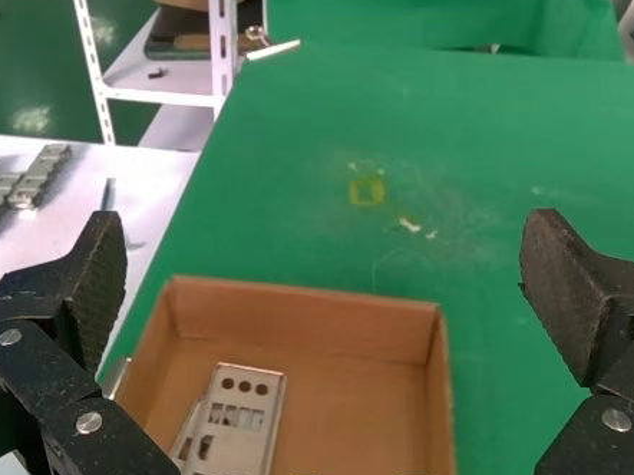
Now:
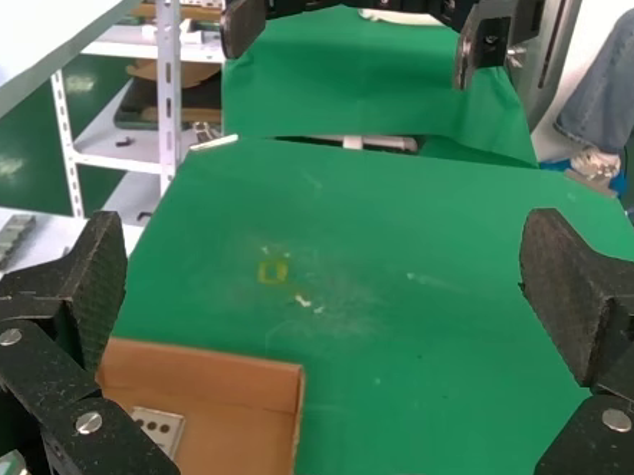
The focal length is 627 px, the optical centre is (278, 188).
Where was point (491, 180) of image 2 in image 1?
[612, 78]
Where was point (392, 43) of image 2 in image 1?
out of view
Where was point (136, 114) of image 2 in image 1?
[168, 43]
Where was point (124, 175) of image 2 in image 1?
[159, 109]
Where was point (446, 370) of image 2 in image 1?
hidden
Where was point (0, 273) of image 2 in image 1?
[37, 209]
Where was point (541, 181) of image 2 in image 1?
out of view
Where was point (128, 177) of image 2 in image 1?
[163, 110]
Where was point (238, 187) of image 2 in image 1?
[310, 96]
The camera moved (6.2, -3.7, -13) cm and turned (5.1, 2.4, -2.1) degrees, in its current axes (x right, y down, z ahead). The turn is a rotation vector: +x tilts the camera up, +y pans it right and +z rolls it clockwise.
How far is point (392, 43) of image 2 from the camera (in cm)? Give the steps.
Match in image 1: out of view, so can't triangulate
Depth ≈ 135.4 cm
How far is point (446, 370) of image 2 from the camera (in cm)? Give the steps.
Match in image 1: hidden, so can't triangulate
Depth ≈ 59.2 cm
